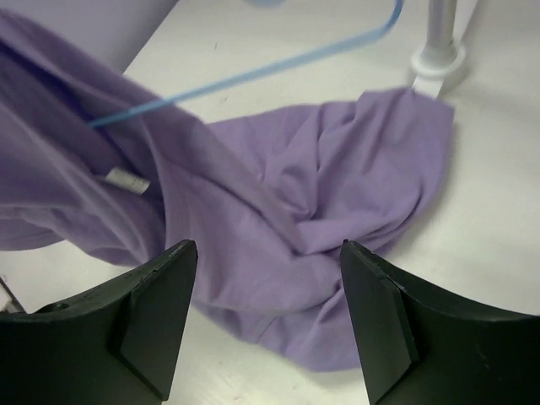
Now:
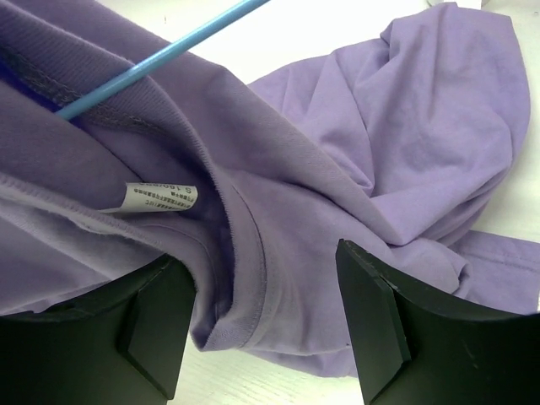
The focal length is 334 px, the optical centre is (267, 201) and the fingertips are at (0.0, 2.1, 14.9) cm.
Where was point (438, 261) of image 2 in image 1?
[322, 270]
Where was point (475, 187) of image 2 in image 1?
[370, 229]
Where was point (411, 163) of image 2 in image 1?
[348, 202]
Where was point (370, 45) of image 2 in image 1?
[346, 107]
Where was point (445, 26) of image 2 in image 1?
[399, 106]
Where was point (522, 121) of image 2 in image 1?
[431, 188]
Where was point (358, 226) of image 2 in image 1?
[271, 233]
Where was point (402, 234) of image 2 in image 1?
[310, 247]
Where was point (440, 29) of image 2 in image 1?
[393, 107]
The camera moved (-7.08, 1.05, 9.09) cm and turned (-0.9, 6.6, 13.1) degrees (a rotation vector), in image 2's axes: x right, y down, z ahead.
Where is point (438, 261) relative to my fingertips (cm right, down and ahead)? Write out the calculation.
Same point in image 1: (322, 270)
Lens distortion: small
Corrected for the turn = (322, 270) rotated by (0.9, -6.6, -13.1) degrees = (297, 254)
Disparity in x = 297 − 438 = -141 px
Pixels from centre = 297 − 267 = 30 px
Depth = (focal length × move right − pixels from centre × move ahead) / disparity = (334 × (-7.08) − 30 × 9.09) / (-141) = (-2364.72 − 272.7) / (-141) = -2637.42 / (-141) = 18.7 cm
Right of the camera = (x − centre x) × depth / focal length = (438 − 267) × 18.7 / 334 = 9.6 cm
Down from the camera = (y − centre y) × depth / focal length = (261 − 201) × 18.7 / 334 = 3.4 cm
From the fingertips = (right, down, depth) − fingertips = (9.6, 3.4, 18.7) − (0.0, 2.1, 14.9) = (9.6, 1.3, 3.8) cm
Between the fingers? no
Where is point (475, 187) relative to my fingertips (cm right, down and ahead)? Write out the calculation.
Same point in image 1: (370, 229)
Lens distortion: small
Corrected for the turn = (370, 229) rotated by (0.9, -6.6, -13.1) degrees = (332, 204)
Disparity in x = 332 − 475 = -143 px
Pixels from centre = 332 − 267 = 65 px
Depth = (focal length × move right − pixels from centre × move ahead) / disparity = (334 × (-7.08) − 65 × 9.09) / (-143) = (-2364.72 − 590.85) / (-143) = -2955.57 / (-143) = 20.7 cm
Right of the camera ≈ 13.1 cm
Down from the camera ≈ -0.8 cm
From the fingertips = (right, down, depth) − fingertips = (13.1, -0.8, 20.7) − (0.0, 2.1, 14.9) = (13.1, -2.9, 5.8) cm
Between the fingers? no
